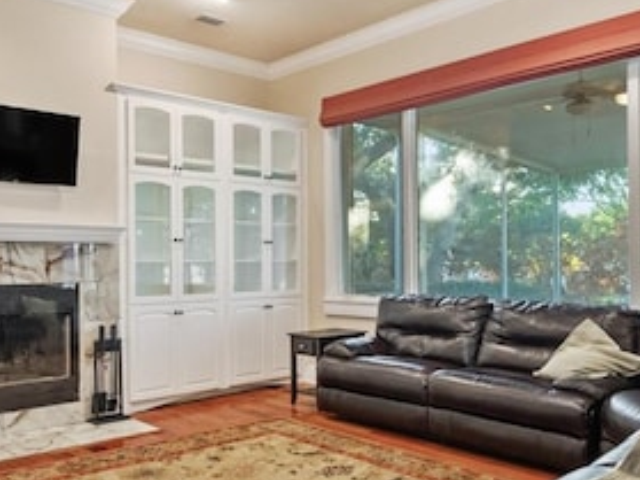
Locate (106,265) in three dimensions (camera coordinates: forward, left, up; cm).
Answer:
(467, 161, -20)

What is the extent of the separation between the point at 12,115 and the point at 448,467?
3516 mm

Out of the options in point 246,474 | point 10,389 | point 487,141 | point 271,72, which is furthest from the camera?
point 271,72

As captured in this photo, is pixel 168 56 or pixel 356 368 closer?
pixel 356 368

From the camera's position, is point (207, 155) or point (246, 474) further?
point (207, 155)

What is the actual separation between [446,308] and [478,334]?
1.01ft

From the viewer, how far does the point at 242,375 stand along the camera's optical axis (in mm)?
5515

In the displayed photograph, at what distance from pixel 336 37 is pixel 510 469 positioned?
3.97 m

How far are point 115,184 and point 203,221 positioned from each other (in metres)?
0.88

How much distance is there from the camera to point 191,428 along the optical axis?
4.33 metres

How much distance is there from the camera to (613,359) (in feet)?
12.2

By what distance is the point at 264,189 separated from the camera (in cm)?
587

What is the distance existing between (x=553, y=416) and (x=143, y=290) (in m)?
3.09

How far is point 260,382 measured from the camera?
571 cm

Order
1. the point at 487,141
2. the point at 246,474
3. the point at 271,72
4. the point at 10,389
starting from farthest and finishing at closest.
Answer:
the point at 271,72 → the point at 487,141 → the point at 10,389 → the point at 246,474

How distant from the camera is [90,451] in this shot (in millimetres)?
3763

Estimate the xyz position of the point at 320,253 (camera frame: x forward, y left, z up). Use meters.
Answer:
(6.07, 0.02, -0.14)

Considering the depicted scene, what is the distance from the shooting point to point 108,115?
15.6 ft

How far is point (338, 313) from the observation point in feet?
19.2

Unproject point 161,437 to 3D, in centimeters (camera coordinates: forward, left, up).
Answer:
(409, 106, -131)

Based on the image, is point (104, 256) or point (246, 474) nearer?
point (246, 474)

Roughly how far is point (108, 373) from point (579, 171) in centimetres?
365

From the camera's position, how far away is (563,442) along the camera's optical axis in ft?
11.2
